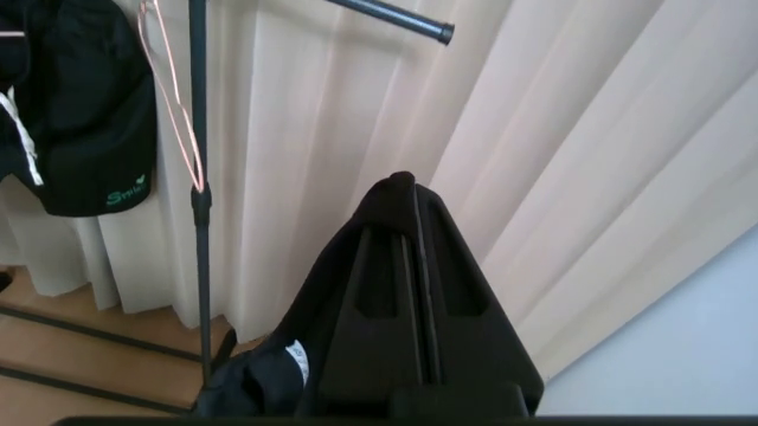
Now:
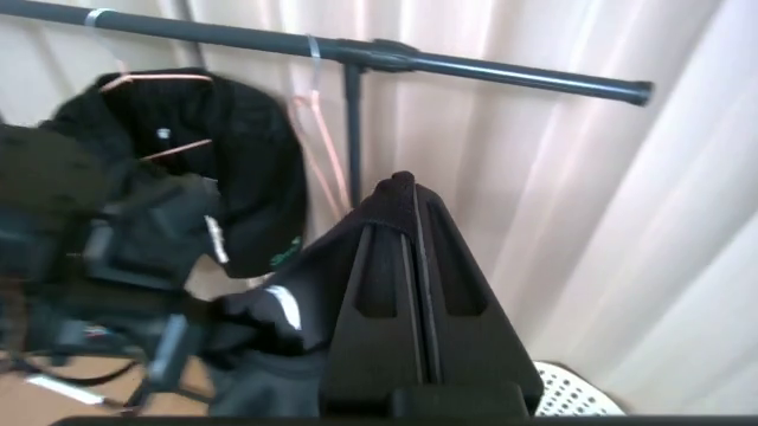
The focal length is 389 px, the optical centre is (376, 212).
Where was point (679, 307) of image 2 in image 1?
[490, 260]
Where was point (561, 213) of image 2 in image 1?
[403, 170]
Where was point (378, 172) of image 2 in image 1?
[234, 109]
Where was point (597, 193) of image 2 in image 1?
[431, 151]
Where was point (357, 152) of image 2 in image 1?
[200, 62]
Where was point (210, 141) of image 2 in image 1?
[23, 34]
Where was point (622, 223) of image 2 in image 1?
[449, 180]
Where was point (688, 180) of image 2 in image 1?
[497, 144]
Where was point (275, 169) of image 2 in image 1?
[114, 89]
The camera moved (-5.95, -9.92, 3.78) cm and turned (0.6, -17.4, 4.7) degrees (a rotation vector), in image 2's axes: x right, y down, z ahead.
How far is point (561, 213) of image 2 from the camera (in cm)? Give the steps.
Match in image 1: (403, 170)
Lens distortion: small
Corrected for the turn = (403, 170) rotated by (-0.6, 17.4, -4.7) degrees = (524, 164)
Disparity in y = 164 - 213 = -49 px
Pixels from centre = 164 - 212 = -48 px
Depth = (focal length × move down - pixels from centre × move ahead) / disparity = (389 × (-9.92) - (-48) × 3.78) / (-49) = (-3858.88 - (-181.44)) / (-49) = -3677.44 / (-49) = 75.0 cm
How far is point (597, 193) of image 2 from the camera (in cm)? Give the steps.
Match in image 1: (431, 151)
Lens distortion: small
Corrected for the turn = (431, 151) rotated by (-0.6, 17.4, -4.7) degrees = (555, 140)
Disparity in y = 140 - 193 = -53 px
Pixels from centre = 140 - 212 = -72 px
Depth = (focal length × move down - pixels from centre × move ahead) / disparity = (389 × (-9.92) - (-72) × 3.78) / (-53) = (-3858.88 - (-272.16)) / (-53) = -3586.72 / (-53) = 67.7 cm
